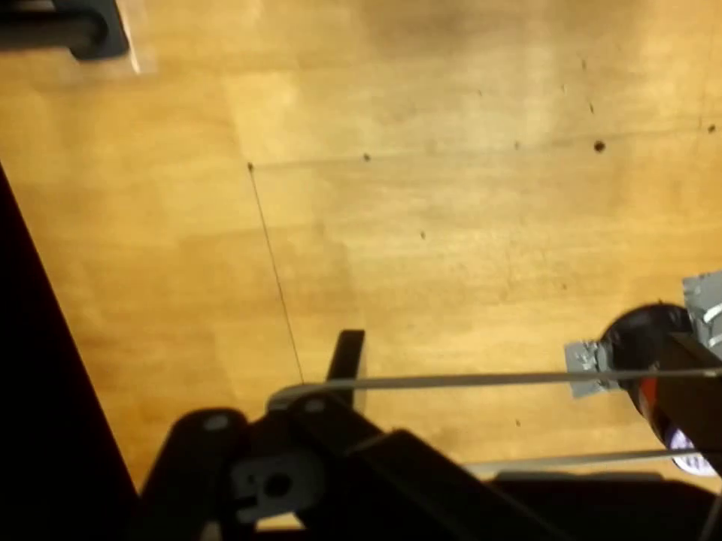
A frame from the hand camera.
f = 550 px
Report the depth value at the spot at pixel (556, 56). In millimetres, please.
about 422 millimetres
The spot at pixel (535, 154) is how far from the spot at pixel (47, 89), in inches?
about 16.1 inches
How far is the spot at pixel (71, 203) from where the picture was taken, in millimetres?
about 530 millimetres
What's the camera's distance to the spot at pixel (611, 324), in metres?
about 0.516 metres
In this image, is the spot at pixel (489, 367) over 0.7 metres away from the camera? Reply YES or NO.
NO
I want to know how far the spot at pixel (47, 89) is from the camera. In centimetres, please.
about 48.4 centimetres
